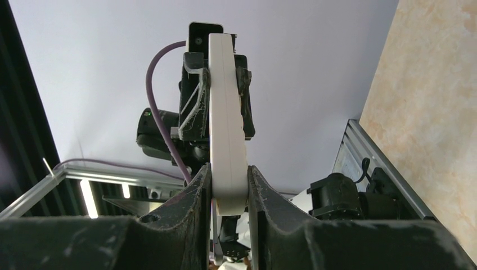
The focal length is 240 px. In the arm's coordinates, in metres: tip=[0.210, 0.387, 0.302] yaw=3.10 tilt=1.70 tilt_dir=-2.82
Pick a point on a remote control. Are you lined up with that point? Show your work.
Remote control: at (226, 129)
Spot straight below the gripper: right of the image
Gap right in the image ≈ 0.021 m, ignoring height (the point only appears left of the landing spot because of the viewpoint)
Gap up in the image ≈ -0.012 m
Image right, in the arm's axes = (cos(yaw), sin(yaw)) = (cos(3.10), sin(3.10)) = (-0.999, 0.042)
Image up, in the arm's axes = (-sin(yaw), cos(yaw)) = (-0.042, -0.999)
Move = gap right × image right + gap up × image up = 0.021 × (-0.999, 0.042) + (-0.012) × (-0.042, -0.999) = (-0.020, 0.013) m
Goal = tip + move = (0.210, 0.387) + (-0.020, 0.013) = (0.190, 0.400) m
Length of the move = √((-0.020)² + 0.013²) = 0.024 m
Lined up (within 0.02 m)? 0.024 ≥ 0.02, so no
